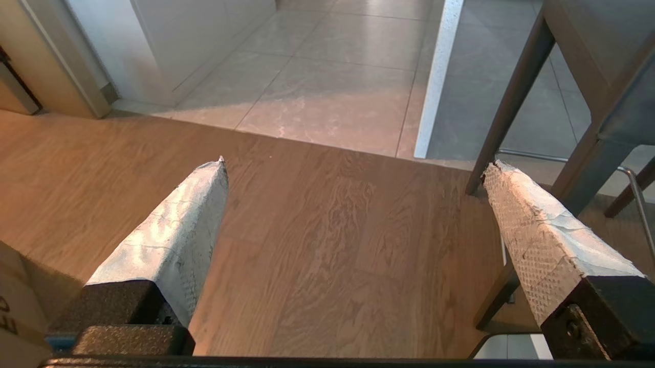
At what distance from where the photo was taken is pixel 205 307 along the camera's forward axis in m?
0.789

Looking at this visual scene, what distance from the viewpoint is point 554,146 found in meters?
1.128

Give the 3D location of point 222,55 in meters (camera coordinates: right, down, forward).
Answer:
(-0.499, -0.621, 1.542)

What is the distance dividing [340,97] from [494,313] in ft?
3.208

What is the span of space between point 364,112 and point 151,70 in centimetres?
81.5

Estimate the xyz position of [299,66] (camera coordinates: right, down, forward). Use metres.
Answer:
(-0.138, -0.571, 1.544)

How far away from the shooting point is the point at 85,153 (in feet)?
3.763

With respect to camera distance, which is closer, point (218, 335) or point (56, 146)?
point (218, 335)

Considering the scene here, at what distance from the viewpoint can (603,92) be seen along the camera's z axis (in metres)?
0.373

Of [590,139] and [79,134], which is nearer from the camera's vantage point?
[590,139]

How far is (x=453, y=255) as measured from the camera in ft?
2.860

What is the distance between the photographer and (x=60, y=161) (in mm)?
1117

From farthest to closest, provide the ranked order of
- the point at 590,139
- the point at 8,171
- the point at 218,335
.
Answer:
the point at 8,171 → the point at 218,335 → the point at 590,139

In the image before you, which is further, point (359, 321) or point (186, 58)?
point (186, 58)

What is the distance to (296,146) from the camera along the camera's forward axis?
1161mm

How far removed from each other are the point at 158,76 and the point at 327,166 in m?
0.730

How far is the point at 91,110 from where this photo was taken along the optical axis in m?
1.234

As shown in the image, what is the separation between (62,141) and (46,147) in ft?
0.172

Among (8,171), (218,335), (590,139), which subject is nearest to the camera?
(590,139)

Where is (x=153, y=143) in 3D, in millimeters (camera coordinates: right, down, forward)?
(-630, -158, 1176)

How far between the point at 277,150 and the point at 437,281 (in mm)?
669

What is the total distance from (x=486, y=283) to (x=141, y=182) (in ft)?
3.462

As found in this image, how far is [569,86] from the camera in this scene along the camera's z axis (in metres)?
1.361
